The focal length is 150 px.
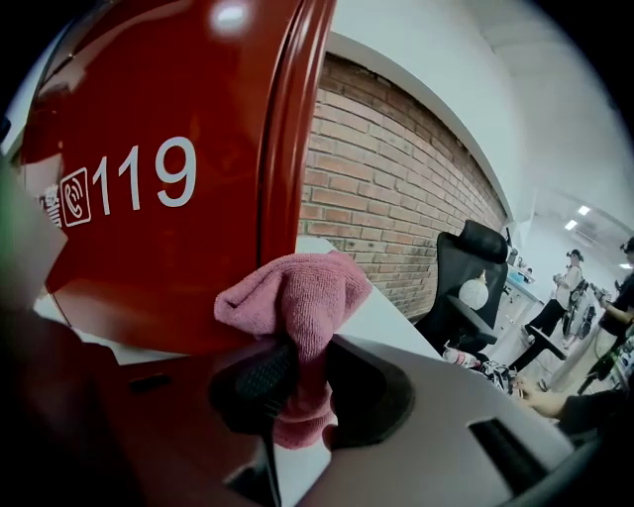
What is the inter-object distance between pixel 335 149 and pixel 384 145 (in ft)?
0.724

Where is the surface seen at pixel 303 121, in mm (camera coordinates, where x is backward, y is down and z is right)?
(-63, -73, -6)

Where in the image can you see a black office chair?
[466,278]

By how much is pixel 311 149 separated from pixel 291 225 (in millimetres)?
491

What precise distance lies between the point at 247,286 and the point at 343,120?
0.608m

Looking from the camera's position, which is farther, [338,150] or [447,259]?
[447,259]

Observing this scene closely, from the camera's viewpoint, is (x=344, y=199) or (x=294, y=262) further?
(x=344, y=199)

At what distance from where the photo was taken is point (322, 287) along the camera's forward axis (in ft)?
0.310

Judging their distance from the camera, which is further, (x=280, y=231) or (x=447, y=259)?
(x=447, y=259)

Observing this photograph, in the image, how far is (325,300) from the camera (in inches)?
3.70

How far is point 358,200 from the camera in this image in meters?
0.565

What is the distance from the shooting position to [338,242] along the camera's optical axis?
0.625 m

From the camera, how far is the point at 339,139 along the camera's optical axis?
0.440m

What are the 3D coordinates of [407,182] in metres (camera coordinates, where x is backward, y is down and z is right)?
(-0.586, -0.347, 0.423)

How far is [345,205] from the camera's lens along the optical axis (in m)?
0.559

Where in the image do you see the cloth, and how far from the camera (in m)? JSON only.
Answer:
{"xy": [298, 297], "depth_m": 0.091}

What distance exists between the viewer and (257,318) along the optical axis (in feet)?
0.312

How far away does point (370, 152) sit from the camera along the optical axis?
1.603 ft

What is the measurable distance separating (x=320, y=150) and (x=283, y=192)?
49.4 cm
